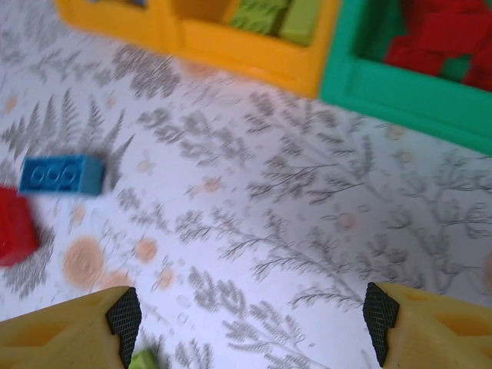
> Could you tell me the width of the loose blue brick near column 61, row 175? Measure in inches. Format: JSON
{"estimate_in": 1.2}
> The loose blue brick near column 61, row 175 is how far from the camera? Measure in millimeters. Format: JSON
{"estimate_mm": 236}
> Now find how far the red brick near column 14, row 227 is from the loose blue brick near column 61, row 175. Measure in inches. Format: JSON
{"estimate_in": 2.4}
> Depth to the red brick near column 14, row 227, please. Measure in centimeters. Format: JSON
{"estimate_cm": 24.2}
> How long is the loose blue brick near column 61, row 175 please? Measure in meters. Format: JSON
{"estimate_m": 0.069}
